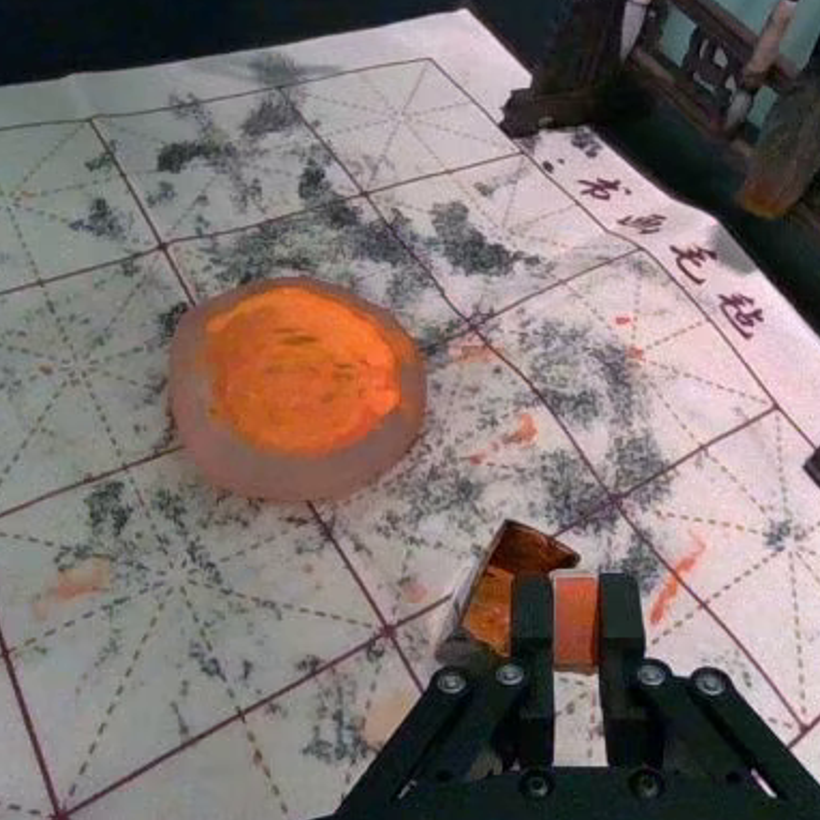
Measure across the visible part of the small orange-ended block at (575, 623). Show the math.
Real size ≈ 1.7 cm
Edges: (575, 572), (575, 670)
Size in pixels = 670 - 572 = 98 px
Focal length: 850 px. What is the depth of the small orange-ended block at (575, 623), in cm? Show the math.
Distance from the camera = focal length · real size / size in pixels = 850 · 1.7 / 98 = 14.7 cm
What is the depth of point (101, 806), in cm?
22.7
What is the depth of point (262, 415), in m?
0.304
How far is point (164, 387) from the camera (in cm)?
32.1
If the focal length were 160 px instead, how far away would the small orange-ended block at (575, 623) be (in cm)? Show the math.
Distance from the camera = focal length · real size / size in pixels = 160 · 1.7 / 98 = 2.8 cm
